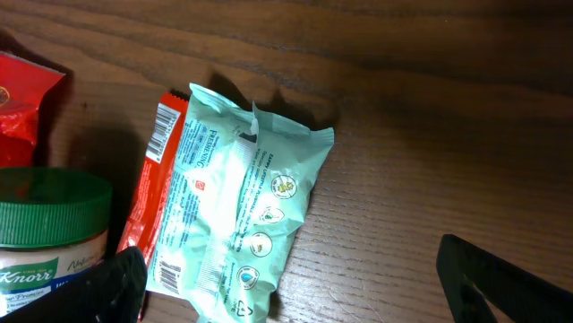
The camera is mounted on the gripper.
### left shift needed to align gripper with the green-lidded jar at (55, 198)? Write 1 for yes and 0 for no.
1

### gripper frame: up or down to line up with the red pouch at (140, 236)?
In the gripper's frame, pointing straight at the red pouch at (140, 236) requires the gripper to move down.

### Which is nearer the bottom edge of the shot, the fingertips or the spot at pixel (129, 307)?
The spot at pixel (129, 307) is nearer the bottom of the shot than the fingertips.

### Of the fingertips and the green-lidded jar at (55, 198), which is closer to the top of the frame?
The green-lidded jar at (55, 198) is nearer the top of the frame than the fingertips.

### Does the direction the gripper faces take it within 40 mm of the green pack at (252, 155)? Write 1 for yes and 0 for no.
1

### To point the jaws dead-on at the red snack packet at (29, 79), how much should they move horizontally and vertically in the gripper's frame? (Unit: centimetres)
In the end effector's frame, pointing the fingers straight at the red snack packet at (29, 79) calls for a shift of 17 cm to the left and 4 cm up.

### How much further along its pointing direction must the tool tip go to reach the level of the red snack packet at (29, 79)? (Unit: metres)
0.12 m forward.

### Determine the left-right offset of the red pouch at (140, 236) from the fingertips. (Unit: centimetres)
From here, 9 cm to the left.

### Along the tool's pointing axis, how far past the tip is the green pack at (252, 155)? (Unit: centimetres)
Still 6 cm.

